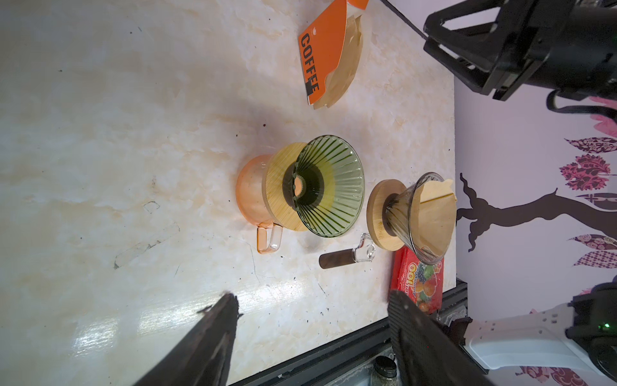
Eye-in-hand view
orange carafe in view: Yes
brown paper coffee filter position in the image: column 434, row 217
green ribbed dripper (x, y): column 328, row 190
